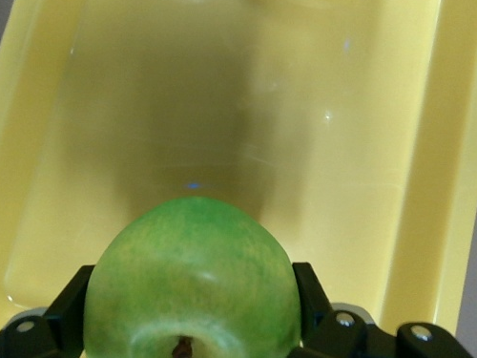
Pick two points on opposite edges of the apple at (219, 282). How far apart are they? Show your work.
Physical size: about 7.2 cm
Edge pixels: (89, 282), (295, 282)
Size in pixels = 295 - 89 = 206 px
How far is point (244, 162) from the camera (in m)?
0.22
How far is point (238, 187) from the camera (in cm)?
21.6
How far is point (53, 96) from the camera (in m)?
0.21
